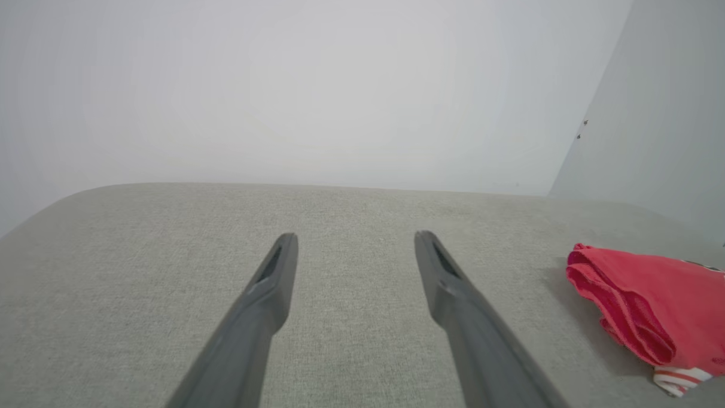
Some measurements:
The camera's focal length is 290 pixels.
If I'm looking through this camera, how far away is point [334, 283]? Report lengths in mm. 256
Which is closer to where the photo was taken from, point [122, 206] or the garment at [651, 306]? garment at [651, 306]
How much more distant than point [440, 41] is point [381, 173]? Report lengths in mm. 114
